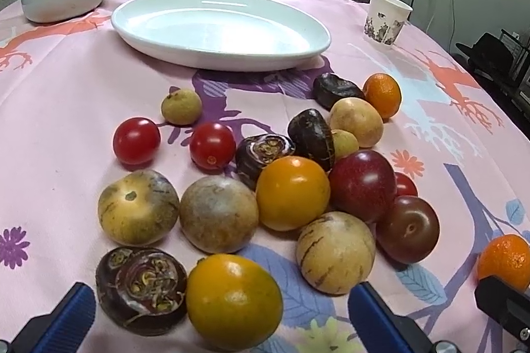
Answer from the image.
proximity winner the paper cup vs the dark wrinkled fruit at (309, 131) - the dark wrinkled fruit
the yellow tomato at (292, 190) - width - 0.038 m
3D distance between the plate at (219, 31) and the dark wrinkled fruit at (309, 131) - 0.236 m
